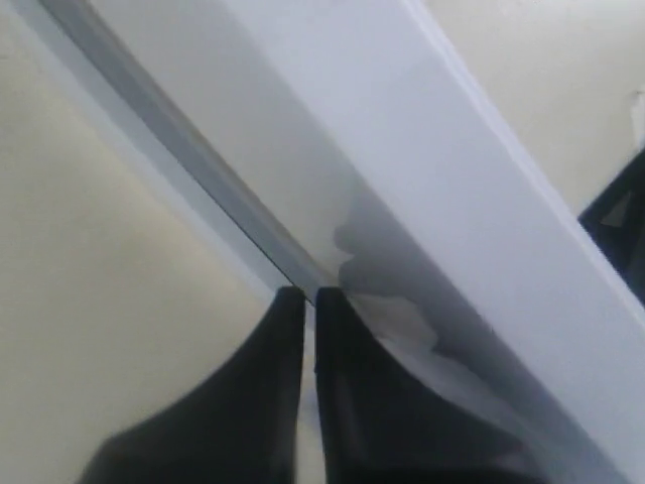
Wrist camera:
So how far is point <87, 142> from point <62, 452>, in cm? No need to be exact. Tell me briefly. Point <87, 142> and point <62, 452> are 18 cm apart.
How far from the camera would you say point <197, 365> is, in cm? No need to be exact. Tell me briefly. Along the camera's viewing axis, point <197, 365> is 31 cm out.
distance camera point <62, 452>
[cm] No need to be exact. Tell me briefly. Along the camera's viewing axis, point <62, 452> is 28 cm out.
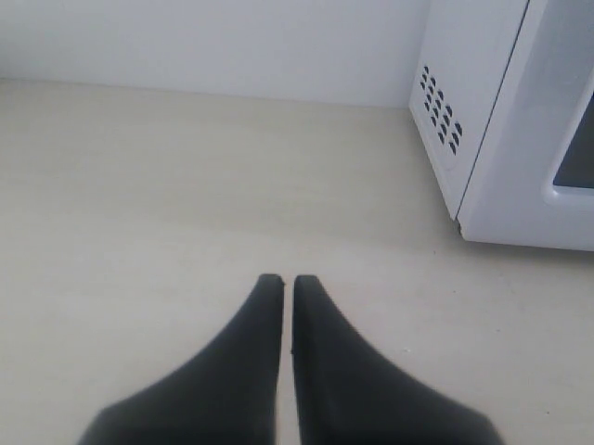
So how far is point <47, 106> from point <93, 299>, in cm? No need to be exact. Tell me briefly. Point <47, 106> and point <93, 299> are 39 cm apart.
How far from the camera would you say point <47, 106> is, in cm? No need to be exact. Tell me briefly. Along the camera's viewing axis, point <47, 106> is 63 cm out.
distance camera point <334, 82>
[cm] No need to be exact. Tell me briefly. Along the camera's viewing axis, point <334, 82> is 64 cm out.
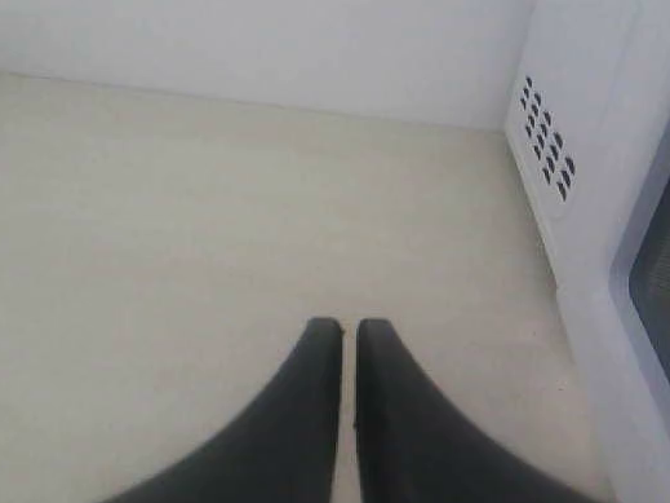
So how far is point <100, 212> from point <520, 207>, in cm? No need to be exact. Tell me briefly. Point <100, 212> and point <520, 207> are 35 cm apart.
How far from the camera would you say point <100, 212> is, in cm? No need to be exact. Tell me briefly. Along the camera's viewing axis, point <100, 212> is 50 cm out.
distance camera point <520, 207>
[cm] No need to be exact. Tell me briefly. Along the camera's viewing axis, point <520, 207> is 55 cm out.
